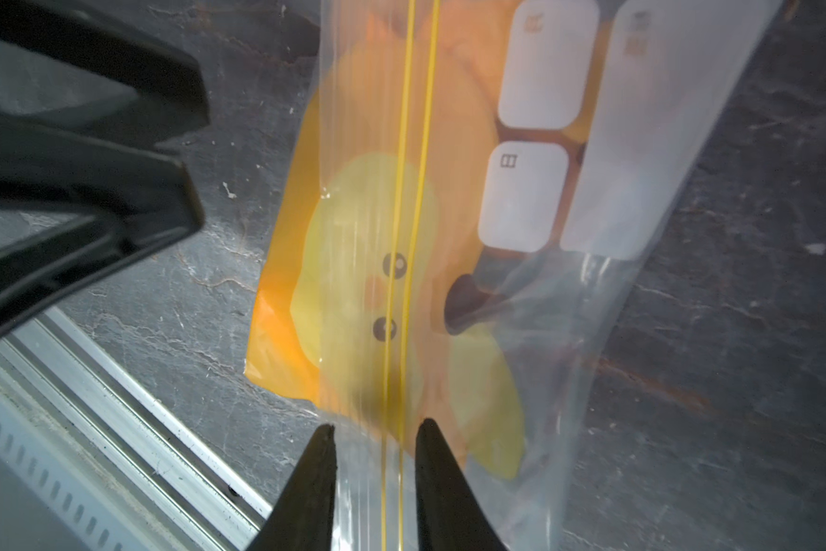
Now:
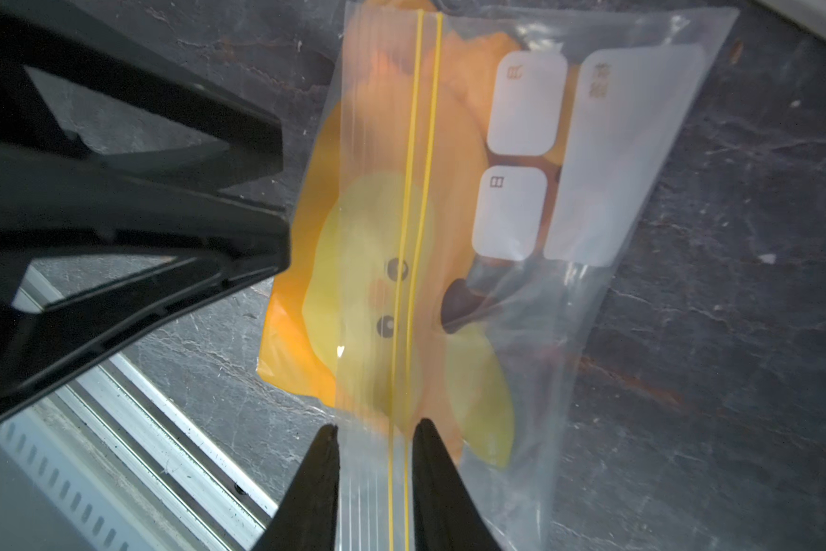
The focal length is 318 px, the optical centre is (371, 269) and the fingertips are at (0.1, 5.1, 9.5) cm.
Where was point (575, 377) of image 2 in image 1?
[592, 380]
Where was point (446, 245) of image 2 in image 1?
[448, 236]
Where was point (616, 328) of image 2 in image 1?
[638, 327]
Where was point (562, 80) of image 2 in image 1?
[591, 35]
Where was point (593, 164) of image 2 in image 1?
[623, 139]
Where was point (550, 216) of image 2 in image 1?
[569, 201]
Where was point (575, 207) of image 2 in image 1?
[599, 191]
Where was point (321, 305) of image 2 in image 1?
[310, 303]
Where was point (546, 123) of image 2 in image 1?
[569, 90]
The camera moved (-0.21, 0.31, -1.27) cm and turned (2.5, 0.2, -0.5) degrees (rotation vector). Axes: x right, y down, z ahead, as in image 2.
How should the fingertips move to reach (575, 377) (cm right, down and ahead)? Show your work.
In image 1: (592, 380)
Lens distortion: small
Corrected for the turn = (592, 380) rotated by (-2.5, -0.2, 0.5) degrees = (593, 397)
Parallax in y = 397 - 377 = 20 px
Pixels from centre = 397 - 269 = 128 px
Depth = (focal length · move down - pixels from centre · move ahead) / parallax = (318 · 0.31 - 128 · (-1.27)) / 20 = (98.58 - (-162.56)) / 20 = 261.14 / 20 = 13.1 cm
Right of the camera ≈ 8.4 cm
Down from the camera ≈ 4.2 cm
Offset = (right, down, depth) - fingertips = (8.4, 4.2, 13.1) - (0.1, 5.1, 9.5) = (8.3, -0.9, 3.6) cm
If I closed now, would that point be between the fingertips? no
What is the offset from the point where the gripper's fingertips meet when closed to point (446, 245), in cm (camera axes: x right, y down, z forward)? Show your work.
In image 1: (448, 236)
Lens distortion: small
Corrected for the turn = (448, 236) rotated by (-2.5, -0.2, 0.5) degrees = (447, 251)
Parallax in y = 251 - 245 = 6 px, too small to triangulate
Estimated depth ≈ 12.2 cm
Right of the camera = (x - centre x) · depth / focal length = (446 - 371) · 12.2 / 318 = 2.9 cm
Down from the camera = (y - centre y) · depth / focal length = (245 - 269) · 12.2 / 318 = -0.9 cm
Offset = (right, down, depth) - fingertips = (2.9, -0.9, 12.2) - (0.1, 5.1, 9.5) = (2.8, -6.0, 2.7) cm
If I closed now, would that point be between the fingertips? no
